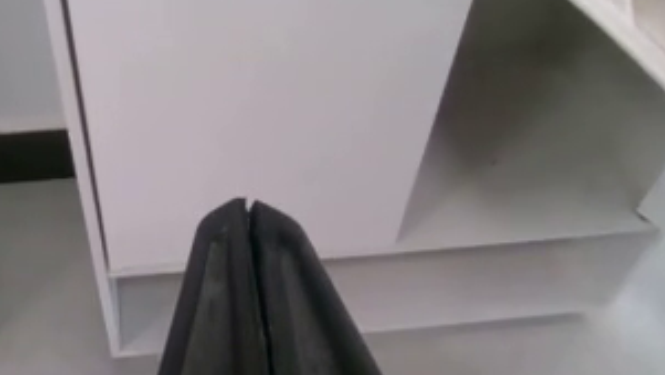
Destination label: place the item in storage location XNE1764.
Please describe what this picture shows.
The picture shows the lower part of a white cabinet with a flat front panel and an open compartment, standing on a grey floor behind dark gripper fingers.
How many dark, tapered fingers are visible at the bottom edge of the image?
Two fingers
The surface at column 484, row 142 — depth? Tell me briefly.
Somewhere near 57.4 centimeters.
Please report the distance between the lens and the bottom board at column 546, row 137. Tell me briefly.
The camera is 58.4 centimeters from the bottom board at column 546, row 137.
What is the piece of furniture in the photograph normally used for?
Storing items
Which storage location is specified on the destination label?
The specified storage location is XNE1764.
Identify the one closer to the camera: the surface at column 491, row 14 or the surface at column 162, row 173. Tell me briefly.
That's the surface at column 162, row 173.
